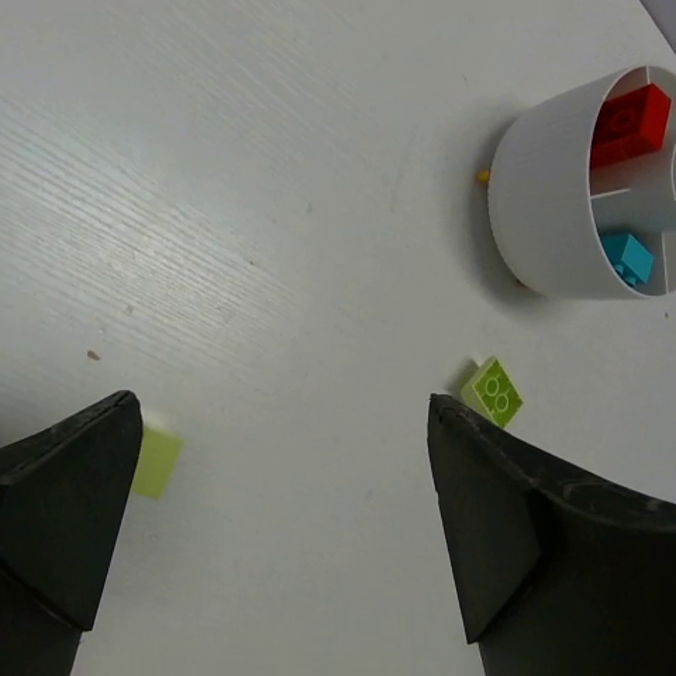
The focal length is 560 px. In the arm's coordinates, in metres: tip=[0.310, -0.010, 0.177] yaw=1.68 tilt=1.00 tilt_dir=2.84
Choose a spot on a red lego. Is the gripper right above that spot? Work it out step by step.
Red lego: at (630, 130)
Going straight down, the gripper lands at: (130, 373)
Offset right in the picture ≈ 0.250 m
Offset up in the picture ≈ 0.137 m
Picture right, in the arm's axes = (cos(yaw), sin(yaw)) = (cos(1.68), sin(1.68)) = (-0.109, 0.994)
Picture up, in the arm's axes = (-sin(yaw), cos(yaw)) = (-0.994, -0.109)
Move = offset right · picture right + offset up · picture up = 0.250 · (-0.109, 0.994) + 0.137 · (-0.994, -0.109) = (-0.163, 0.234) m
Goal = tip + move = (0.310, -0.010) + (-0.163, 0.234) = (0.147, 0.224) m
Distance to move = √((-0.163)² + 0.234²) = 0.285 m
Lined up (within 0.02 m)? 0.285 ≥ 0.02, so no
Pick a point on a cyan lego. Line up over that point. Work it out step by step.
Cyan lego: at (630, 257)
Going straight down, the gripper lands at: (130, 373)
Offset right in the picture ≈ 0.287 m
Offset up in the picture ≈ 0.070 m
Picture right, in the arm's axes = (cos(yaw), sin(yaw)) = (cos(1.68), sin(1.68)) = (-0.109, 0.994)
Picture up, in the arm's axes = (-sin(yaw), cos(yaw)) = (-0.994, -0.109)
Move = offset right · picture right + offset up · picture up = 0.287 · (-0.109, 0.994) + 0.070 · (-0.994, -0.109) = (-0.101, 0.278) m
Goal = tip + move = (0.310, -0.010) + (-0.101, 0.278) = (0.209, 0.268) m
Distance to move = √((-0.101)² + 0.278²) = 0.296 m
Lined up already (within 0.02 m)? 0.296 ≥ 0.02, so no
